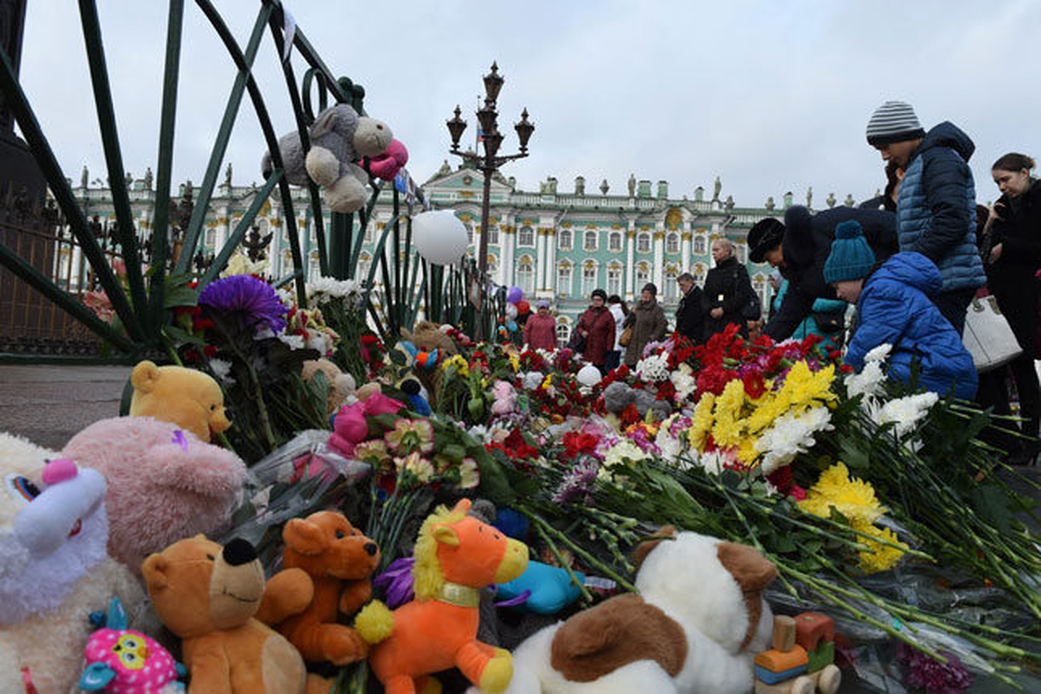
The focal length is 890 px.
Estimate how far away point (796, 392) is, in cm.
224.3
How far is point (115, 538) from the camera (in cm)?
165.1
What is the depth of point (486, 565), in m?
1.673
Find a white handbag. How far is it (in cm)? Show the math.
Pixel: (988, 336)
Edge pixels: (978, 299), (998, 367)
Size in the image = √((998 − 978)² + (367 − 299)²) = 71 px
Physical size ≈ 28.0 cm
Distance = focal length × physical size / size in the image = 890 × 28.0 / 71 = 351.0 cm
